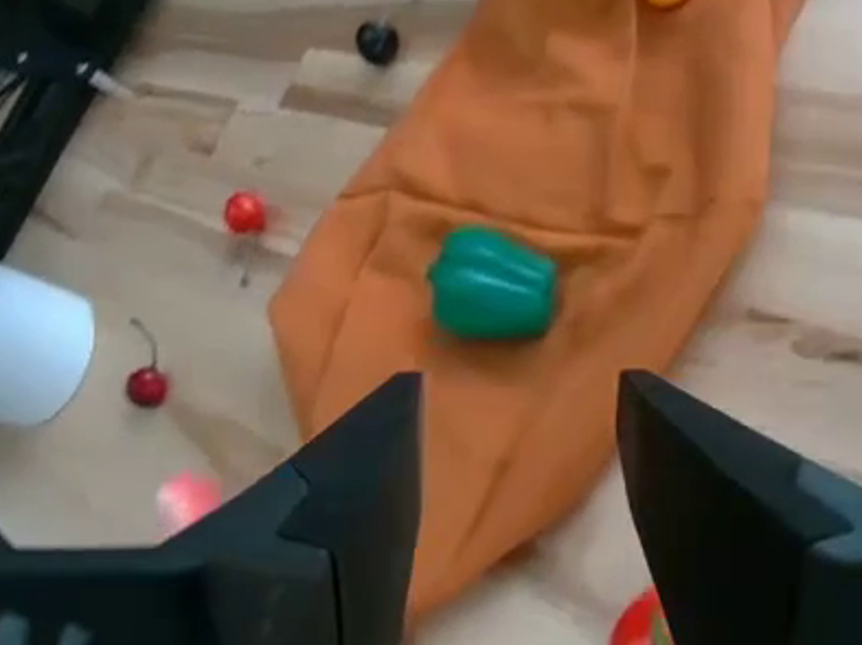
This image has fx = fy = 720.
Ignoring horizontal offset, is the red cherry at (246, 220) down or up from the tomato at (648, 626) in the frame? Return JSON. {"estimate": "up"}
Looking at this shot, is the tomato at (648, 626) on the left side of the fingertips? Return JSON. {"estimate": false}
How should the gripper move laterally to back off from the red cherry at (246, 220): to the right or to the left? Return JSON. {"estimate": "right"}
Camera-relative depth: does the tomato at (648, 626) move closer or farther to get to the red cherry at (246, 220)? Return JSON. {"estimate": "farther"}
